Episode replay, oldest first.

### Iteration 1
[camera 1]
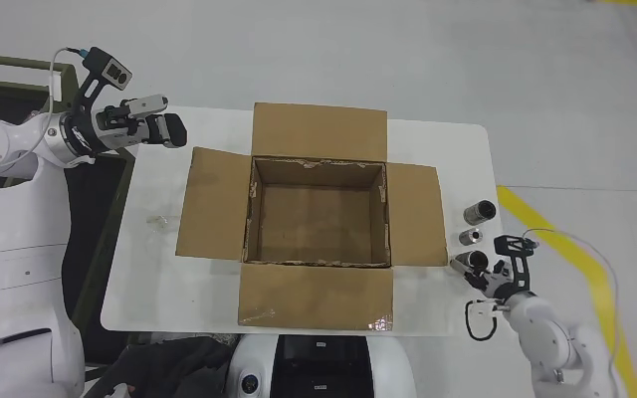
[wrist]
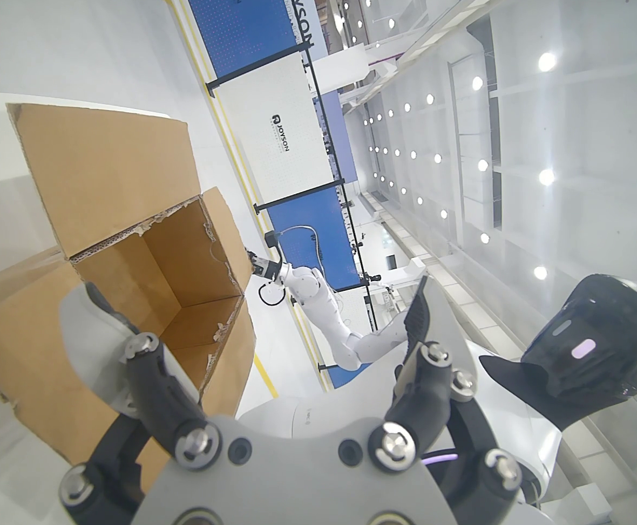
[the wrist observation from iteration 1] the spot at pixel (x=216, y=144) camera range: 256 centimeters.

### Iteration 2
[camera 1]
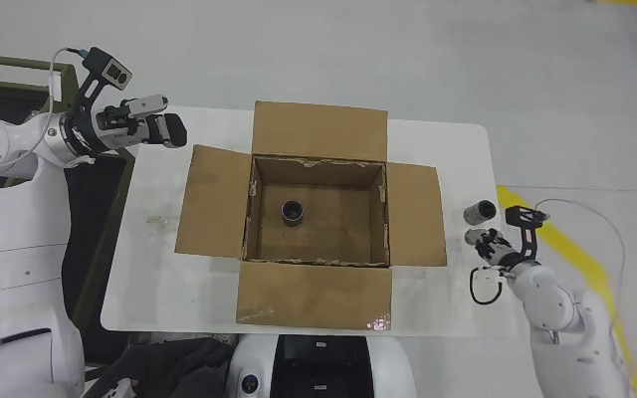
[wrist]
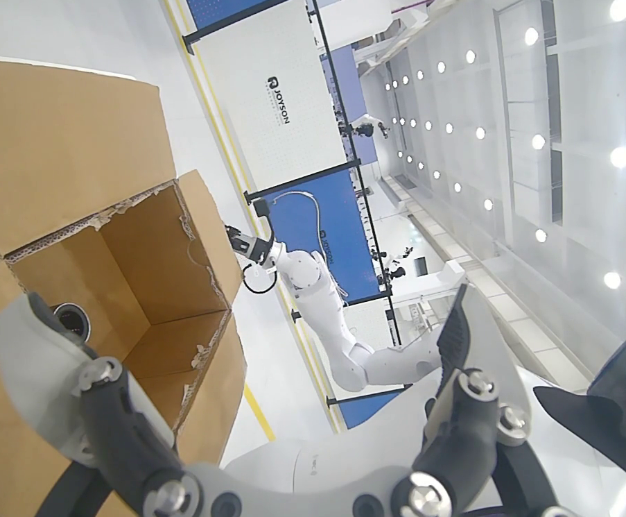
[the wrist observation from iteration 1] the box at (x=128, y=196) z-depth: 26 centimeters.

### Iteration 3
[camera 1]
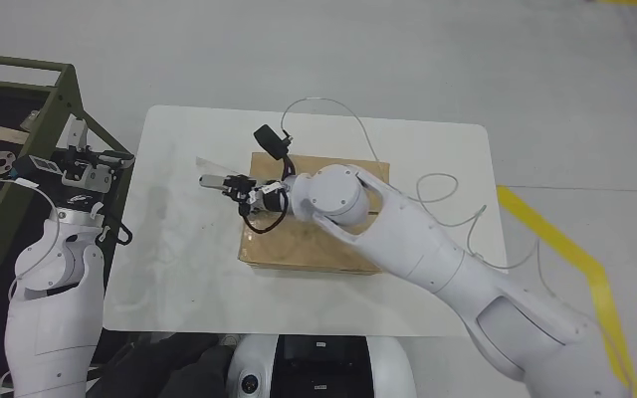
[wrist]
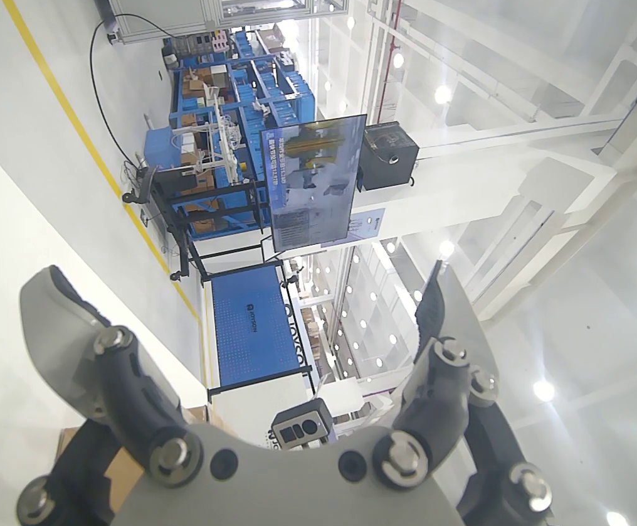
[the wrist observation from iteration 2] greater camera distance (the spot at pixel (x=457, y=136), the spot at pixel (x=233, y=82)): The spot at pixel (x=457, y=136).
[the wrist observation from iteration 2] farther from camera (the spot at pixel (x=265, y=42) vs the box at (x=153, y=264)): The spot at pixel (x=265, y=42).
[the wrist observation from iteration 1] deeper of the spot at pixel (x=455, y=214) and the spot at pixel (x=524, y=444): The spot at pixel (x=455, y=214).
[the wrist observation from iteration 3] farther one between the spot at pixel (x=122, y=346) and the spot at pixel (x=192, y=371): The spot at pixel (x=192, y=371).
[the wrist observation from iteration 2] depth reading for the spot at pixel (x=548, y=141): 535 centimeters.
